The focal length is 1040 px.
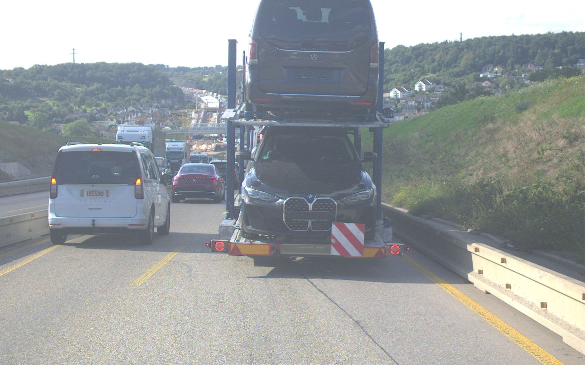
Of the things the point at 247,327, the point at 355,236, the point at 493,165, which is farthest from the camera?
the point at 493,165

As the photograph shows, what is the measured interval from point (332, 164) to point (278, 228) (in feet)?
4.77

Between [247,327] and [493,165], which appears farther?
[493,165]

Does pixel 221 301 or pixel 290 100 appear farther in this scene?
pixel 290 100

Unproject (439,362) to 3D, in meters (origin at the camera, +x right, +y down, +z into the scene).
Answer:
(1.12, 1.38, 7.86)

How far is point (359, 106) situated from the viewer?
14037 millimetres

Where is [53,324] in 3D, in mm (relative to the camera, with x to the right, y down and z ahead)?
(-2184, 1333, 9615)

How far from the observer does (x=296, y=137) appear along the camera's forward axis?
1531 cm

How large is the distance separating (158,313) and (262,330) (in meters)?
1.44

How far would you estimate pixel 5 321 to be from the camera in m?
9.80

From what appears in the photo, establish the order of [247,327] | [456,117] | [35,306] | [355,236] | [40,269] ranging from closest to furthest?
[247,327] < [35,306] < [355,236] < [40,269] < [456,117]

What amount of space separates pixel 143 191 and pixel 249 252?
4.88m

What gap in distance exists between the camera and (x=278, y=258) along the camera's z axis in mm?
13367

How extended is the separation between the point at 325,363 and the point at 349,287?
4.89 m

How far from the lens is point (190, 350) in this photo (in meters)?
8.33

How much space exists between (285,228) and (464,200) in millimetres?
16840

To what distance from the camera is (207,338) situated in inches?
351

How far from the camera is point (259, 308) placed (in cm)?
1085

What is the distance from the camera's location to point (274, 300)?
11374 mm

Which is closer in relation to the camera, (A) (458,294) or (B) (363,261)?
(A) (458,294)

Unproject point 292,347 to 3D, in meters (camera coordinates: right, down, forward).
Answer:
(0.02, 1.38, 8.59)

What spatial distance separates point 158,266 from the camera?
49.5ft

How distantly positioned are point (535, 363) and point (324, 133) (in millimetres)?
7795
